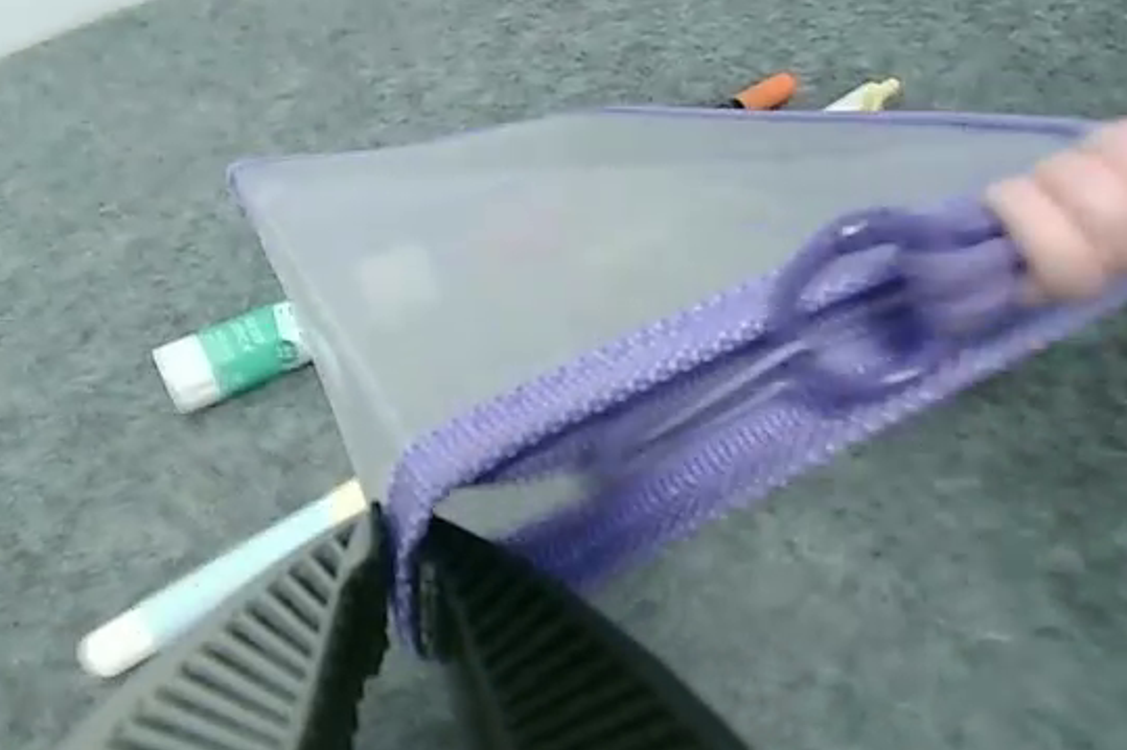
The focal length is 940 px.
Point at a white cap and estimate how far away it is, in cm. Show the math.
Position in the image: (180, 362)
Edge pixels: (173, 342), (201, 406)
Apparent span = √((201 − 173)² + (406 − 342)²) = 70 px
Actual span ≈ 1.9 cm
Distance = focal length × actual span / apparent span = 940 × 1.9 / 70 = 25.5 cm
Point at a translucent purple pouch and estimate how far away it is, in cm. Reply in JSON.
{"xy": [803, 301], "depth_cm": 12.6}
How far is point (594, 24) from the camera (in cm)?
38.8
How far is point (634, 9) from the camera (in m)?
0.393
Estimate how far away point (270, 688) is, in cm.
9.1
